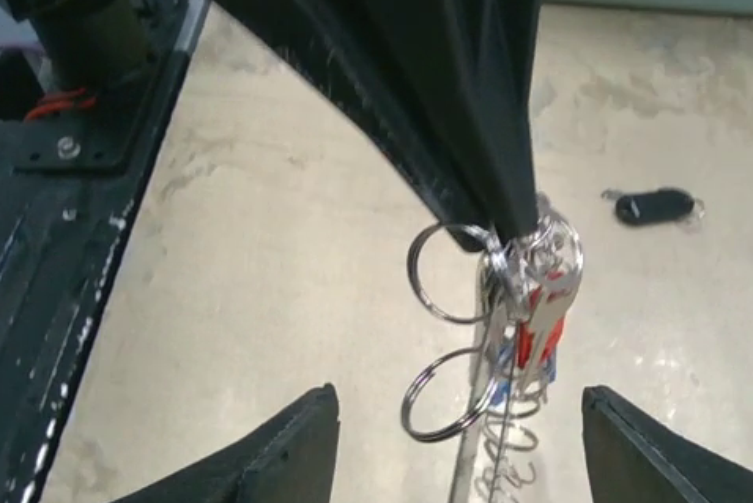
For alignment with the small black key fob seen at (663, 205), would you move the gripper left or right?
right

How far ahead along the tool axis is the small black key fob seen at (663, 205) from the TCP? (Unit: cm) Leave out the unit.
22.7

